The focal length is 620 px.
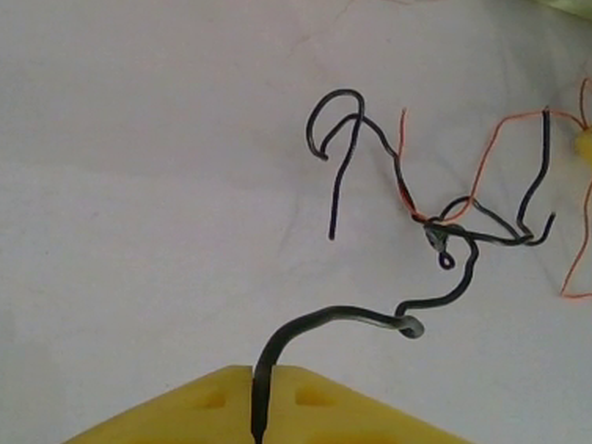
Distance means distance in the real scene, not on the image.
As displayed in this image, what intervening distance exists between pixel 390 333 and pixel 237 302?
85 millimetres

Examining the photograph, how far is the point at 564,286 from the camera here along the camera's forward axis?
1.279 ft

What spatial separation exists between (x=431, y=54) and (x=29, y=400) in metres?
0.288

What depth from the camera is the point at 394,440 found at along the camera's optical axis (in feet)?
0.242

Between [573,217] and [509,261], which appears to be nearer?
[509,261]

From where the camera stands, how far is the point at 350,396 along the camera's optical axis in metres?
0.083

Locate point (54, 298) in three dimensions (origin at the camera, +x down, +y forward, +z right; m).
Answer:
(0.032, 0.253, -0.101)

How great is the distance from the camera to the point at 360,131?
341 millimetres

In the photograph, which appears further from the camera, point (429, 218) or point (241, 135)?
point (429, 218)

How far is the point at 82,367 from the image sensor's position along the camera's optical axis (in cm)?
25.4

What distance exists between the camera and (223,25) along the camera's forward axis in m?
0.313

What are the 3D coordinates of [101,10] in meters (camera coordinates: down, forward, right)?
(-0.102, 0.283, -0.093)

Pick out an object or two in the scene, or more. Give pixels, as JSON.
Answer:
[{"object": "black cable", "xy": [473, 256]}]

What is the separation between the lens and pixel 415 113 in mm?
361

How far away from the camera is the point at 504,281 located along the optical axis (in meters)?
0.368

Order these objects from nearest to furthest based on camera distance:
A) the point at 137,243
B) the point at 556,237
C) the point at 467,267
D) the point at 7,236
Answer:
1. the point at 7,236
2. the point at 137,243
3. the point at 467,267
4. the point at 556,237

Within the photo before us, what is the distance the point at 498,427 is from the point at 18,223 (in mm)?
267

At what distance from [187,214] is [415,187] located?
13.5cm
